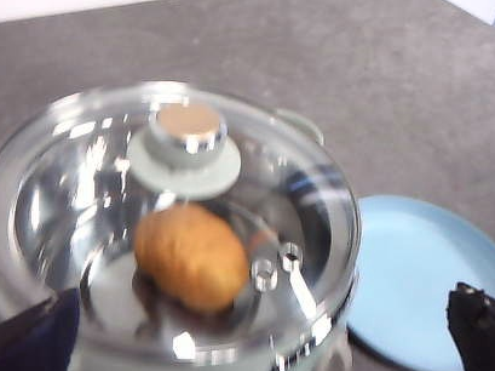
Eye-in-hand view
> Teleop here, how wide is the golden-brown potato so I can set the jaws in centimeters? Round it. Don't use digits.
nine centimetres
> Distance, the golden-brown potato seen at (191, 252) to the lid seen at (105, 158) in centimeters? Round it. Don't use digits.
eleven centimetres
> What distance separates the lid seen at (105, 158) from the camera in centimeters? Round it. Don't use digits.
forty-one centimetres
> So how far away from us is the plate in this picture in centimeters? Round it. Don't use digits.
fifty-five centimetres
